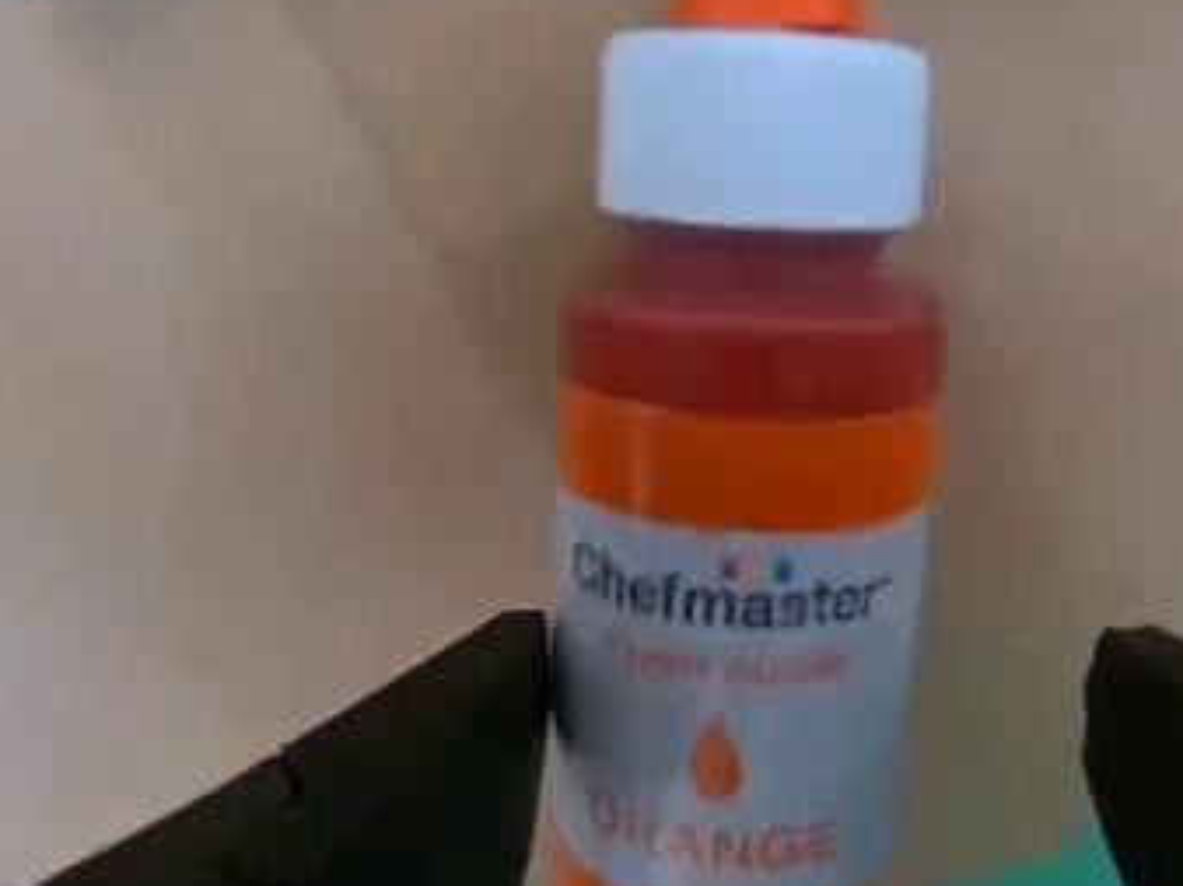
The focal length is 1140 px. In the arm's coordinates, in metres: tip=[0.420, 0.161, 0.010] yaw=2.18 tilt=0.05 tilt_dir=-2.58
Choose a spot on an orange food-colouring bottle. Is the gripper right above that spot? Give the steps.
Orange food-colouring bottle: at (743, 369)
Going straight down, the gripper lands at: (830, 663)
Gap right in the image ≈ -0.008 m
Gap up in the image ≈ 0.032 m
Image right, in the arm's axes = (cos(yaw), sin(yaw)) = (cos(2.18), sin(2.18)) = (-0.572, 0.820)
Image up, in the arm's axes = (-sin(yaw), cos(yaw)) = (-0.820, -0.572)
Move = gap right × image right + gap up × image up = -0.008 × (-0.572, 0.820) + 0.032 × (-0.820, -0.572) = (-0.022, -0.025) m
Goal = tip + move = (0.420, 0.161) + (-0.022, -0.025) = (0.398, 0.136) m
Distance to move = √((-0.022)² + (-0.025)²) = 0.033 m
Lined up (within 0.02 m)? 0.033 ≥ 0.02, so no
